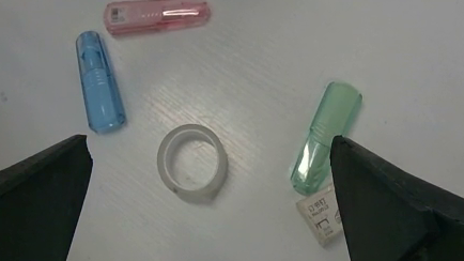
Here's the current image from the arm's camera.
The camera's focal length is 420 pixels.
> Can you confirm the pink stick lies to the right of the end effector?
No
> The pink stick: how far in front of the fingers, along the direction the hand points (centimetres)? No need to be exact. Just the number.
18
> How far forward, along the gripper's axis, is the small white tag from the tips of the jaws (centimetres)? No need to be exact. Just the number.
4
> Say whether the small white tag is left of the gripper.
No
